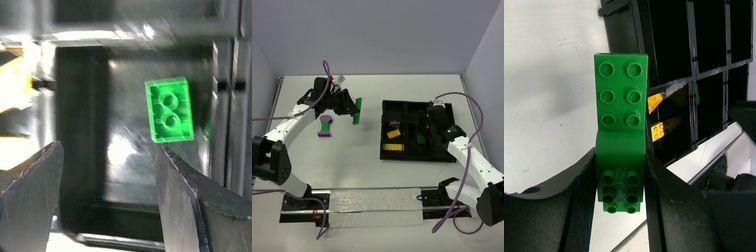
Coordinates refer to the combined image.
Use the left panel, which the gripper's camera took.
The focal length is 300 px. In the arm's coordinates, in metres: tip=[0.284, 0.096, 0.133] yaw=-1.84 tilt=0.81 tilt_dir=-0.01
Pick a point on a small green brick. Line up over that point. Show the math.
Small green brick: pixel (171, 110)
Where the gripper would land: (147, 122)
Gap right in the picture ≈ 0.023 m
Gap up in the picture ≈ 0.012 m
Picture right, in the arm's axes = (cos(yaw), sin(yaw)) = (cos(-1.84), sin(-1.84)) = (-0.266, -0.964)
Picture up, in the arm's axes = (-sin(yaw), cos(yaw)) = (0.964, -0.266)
Move = gap right * picture right + gap up * picture up = 0.023 * (-0.266, -0.964) + 0.012 * (0.964, -0.266) = (0.005, -0.025) m
New position = tip + move = (0.284, 0.096) + (0.005, -0.025) = (0.289, 0.071) m
Distance to move = sqrt(0.005^2 + (-0.025)^2) = 0.025 m
Already lined up (within 0.02 m)? 0.025 >= 0.02, so no
